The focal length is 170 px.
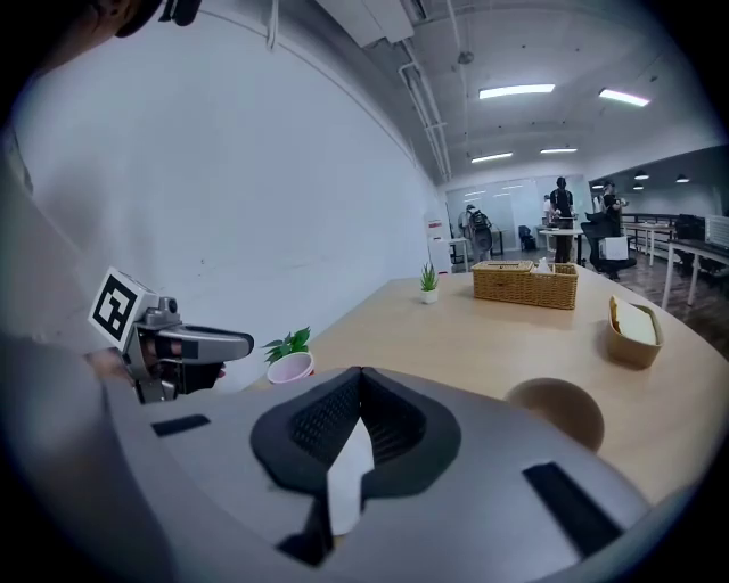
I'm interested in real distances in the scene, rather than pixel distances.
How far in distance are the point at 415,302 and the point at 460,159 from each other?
5.231 metres

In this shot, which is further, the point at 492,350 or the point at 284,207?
the point at 284,207

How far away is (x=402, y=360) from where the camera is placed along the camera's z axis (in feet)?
1.057

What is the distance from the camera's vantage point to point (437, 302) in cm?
55.2

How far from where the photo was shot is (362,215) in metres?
0.915

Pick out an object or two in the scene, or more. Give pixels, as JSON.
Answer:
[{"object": "bowl", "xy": [554, 412]}]

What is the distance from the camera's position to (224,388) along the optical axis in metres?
0.310

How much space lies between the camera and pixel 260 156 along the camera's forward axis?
16.29 inches

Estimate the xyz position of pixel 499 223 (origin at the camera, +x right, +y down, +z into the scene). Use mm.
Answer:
(3517, -1594, 3676)

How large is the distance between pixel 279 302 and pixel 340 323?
0.686ft

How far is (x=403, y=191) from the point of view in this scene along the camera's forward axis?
1.689 m

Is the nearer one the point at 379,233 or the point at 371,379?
the point at 371,379

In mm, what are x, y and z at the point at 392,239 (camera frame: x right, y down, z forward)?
(211, -342, 1268)

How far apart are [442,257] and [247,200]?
258.7 cm

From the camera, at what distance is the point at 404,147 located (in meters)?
2.088

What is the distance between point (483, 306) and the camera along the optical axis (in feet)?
1.439

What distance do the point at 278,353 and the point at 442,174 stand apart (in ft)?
17.623

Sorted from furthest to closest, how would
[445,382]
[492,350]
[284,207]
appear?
1. [284,207]
2. [492,350]
3. [445,382]
